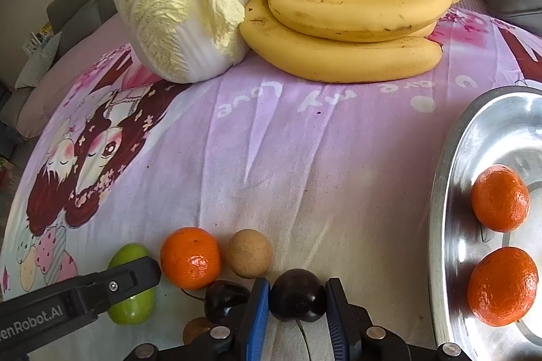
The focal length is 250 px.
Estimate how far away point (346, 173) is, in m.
0.149
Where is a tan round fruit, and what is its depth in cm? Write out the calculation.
Location: (249, 253)
Endpoints: (225, 247), (272, 260)
Apparent span = sqrt((272 - 225)^2 + (260 - 247)^2) = 49 px
True span: about 2.7 cm
Depth = focal length * true span / apparent span = 250 * 2.7 / 49 = 13.8 cm
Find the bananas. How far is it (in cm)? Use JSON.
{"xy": [352, 10], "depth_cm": 12.8}
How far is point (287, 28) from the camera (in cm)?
15.7
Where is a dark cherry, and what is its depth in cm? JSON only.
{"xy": [298, 301], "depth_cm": 11.2}
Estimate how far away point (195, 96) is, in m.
0.206
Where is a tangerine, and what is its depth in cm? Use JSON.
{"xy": [191, 258], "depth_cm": 12.6}
